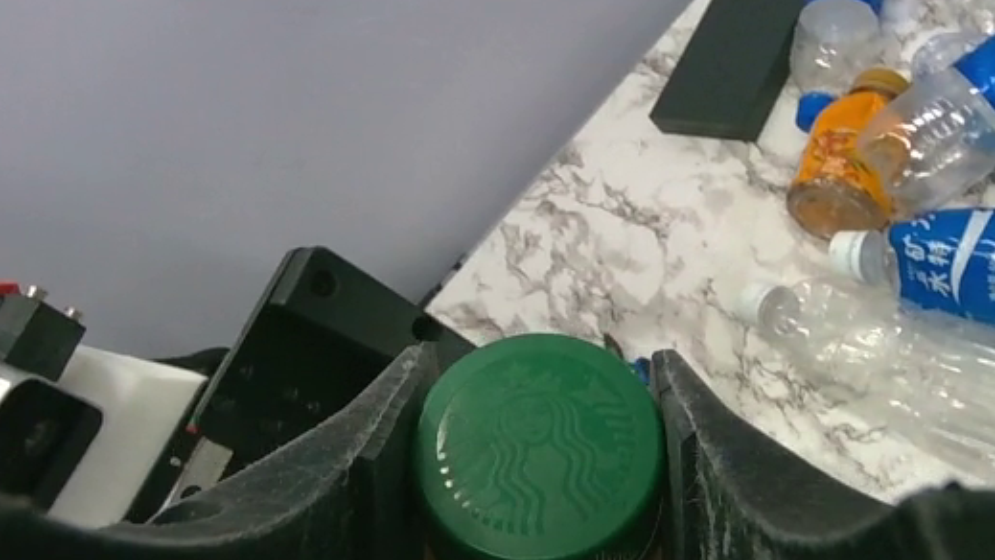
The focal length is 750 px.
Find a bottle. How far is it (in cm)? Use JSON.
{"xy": [541, 459], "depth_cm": 10.9}
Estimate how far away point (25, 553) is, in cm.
4.0
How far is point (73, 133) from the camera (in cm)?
56.9
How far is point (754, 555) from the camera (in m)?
0.069
